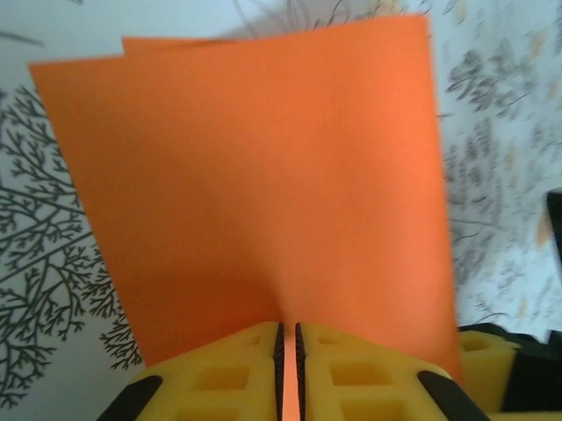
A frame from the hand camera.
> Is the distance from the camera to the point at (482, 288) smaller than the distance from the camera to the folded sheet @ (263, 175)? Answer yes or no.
No
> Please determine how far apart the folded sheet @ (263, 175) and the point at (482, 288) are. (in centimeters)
18.2
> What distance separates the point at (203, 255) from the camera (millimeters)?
82
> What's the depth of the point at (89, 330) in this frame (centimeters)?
7.0
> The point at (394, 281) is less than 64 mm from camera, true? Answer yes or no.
No
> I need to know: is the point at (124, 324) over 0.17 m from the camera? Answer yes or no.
No
